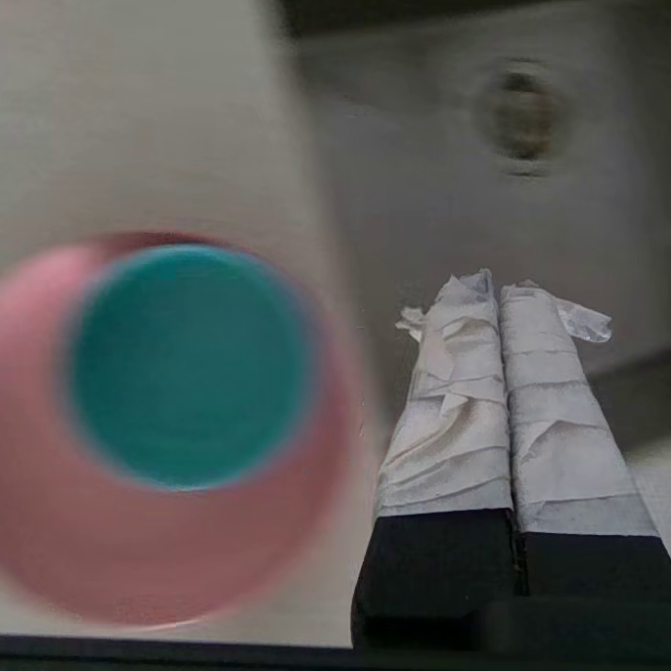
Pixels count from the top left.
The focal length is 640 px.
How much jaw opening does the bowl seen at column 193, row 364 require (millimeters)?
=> Somewhere near 106 millimeters.
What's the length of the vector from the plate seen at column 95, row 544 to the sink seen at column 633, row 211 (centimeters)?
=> Around 57.5 centimeters, point to point.
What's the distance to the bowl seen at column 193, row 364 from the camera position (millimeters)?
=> Roughly 313 millimeters from the viewpoint.
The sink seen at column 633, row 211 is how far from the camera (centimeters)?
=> About 67.6 centimeters.
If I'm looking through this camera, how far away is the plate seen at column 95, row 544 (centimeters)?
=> About 31.7 centimeters from the camera.
